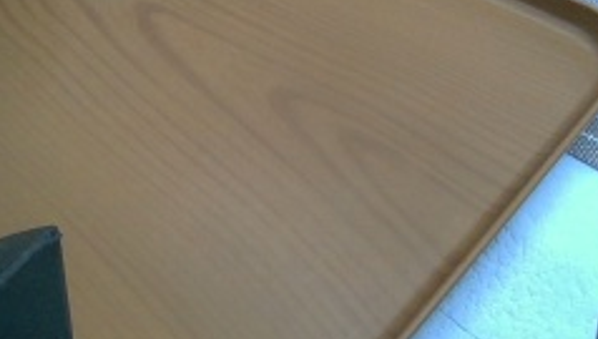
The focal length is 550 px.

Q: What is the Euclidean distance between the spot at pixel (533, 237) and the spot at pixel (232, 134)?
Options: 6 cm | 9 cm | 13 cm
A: 13 cm
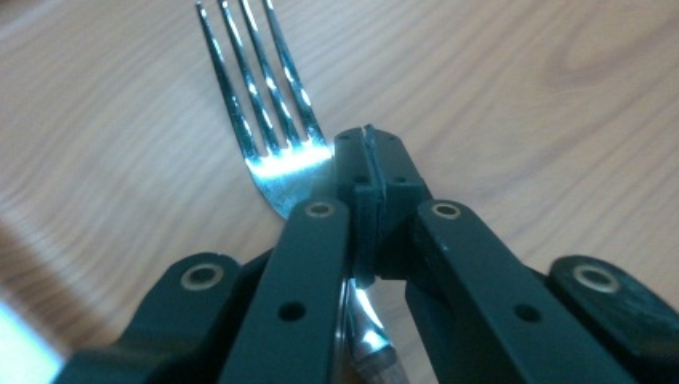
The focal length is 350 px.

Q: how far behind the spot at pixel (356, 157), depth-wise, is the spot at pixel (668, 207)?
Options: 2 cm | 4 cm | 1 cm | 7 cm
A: 4 cm
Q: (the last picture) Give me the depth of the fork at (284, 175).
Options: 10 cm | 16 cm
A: 10 cm
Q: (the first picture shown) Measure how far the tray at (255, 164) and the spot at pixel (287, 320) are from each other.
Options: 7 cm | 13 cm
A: 7 cm
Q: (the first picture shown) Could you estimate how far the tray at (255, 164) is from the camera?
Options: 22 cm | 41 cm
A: 22 cm
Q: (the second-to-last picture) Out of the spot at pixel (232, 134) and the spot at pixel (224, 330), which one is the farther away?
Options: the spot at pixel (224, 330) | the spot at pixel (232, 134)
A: the spot at pixel (232, 134)
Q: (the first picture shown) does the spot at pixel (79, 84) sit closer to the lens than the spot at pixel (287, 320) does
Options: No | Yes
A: No
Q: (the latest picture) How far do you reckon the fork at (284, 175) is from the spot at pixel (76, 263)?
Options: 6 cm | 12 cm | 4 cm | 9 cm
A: 6 cm
